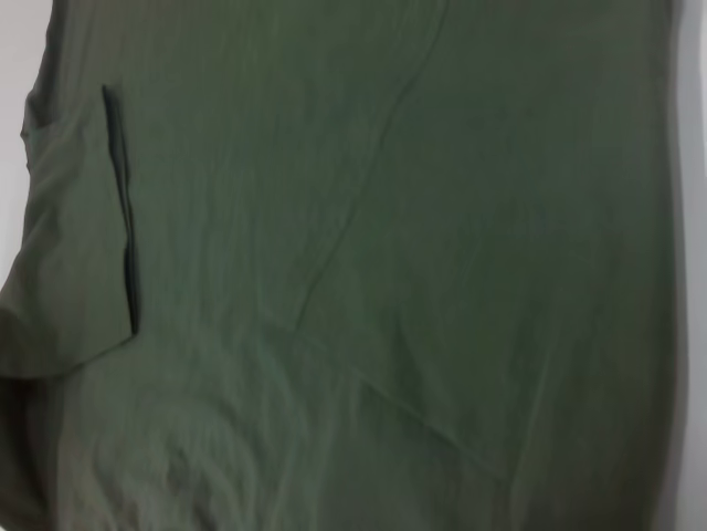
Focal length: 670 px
camera-to-point at 500,467 distance:
22.3 cm.
the point at 351,86 camera range:
30.5 cm.
distance from the point at 204,177 to the point at 500,467:
23.2 cm.
